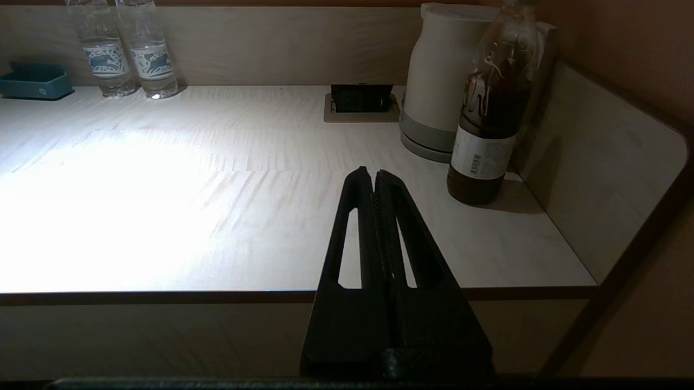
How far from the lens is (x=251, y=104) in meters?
0.65

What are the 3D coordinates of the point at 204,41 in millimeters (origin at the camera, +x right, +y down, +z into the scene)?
(-278, -297, 669)

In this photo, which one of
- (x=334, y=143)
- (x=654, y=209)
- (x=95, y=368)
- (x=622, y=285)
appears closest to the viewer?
(x=654, y=209)

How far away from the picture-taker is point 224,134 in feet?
1.83

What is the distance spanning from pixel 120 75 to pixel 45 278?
47.1cm

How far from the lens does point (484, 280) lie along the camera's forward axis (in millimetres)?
337

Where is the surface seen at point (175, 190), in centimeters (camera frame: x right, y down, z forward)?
(-21.9, -0.7, 44.1)

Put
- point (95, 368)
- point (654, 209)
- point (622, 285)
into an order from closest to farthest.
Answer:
1. point (654, 209)
2. point (622, 285)
3. point (95, 368)

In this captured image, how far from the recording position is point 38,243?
367 millimetres

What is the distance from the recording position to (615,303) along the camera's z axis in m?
0.33

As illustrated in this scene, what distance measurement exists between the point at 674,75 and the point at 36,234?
622mm

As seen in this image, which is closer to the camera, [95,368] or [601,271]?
[601,271]

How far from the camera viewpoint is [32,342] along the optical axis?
356mm

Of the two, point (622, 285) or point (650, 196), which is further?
point (622, 285)

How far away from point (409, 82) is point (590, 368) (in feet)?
1.32

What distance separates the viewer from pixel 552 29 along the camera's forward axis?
363 millimetres

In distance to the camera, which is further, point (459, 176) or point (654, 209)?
point (459, 176)

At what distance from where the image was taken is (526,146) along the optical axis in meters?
0.45

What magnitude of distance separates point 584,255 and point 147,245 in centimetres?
45.2

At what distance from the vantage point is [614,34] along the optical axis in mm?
333

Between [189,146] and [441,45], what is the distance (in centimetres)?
38.3

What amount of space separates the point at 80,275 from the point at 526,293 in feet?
1.40

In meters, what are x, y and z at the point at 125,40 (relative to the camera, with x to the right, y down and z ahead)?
(-0.418, -0.292, 0.651)
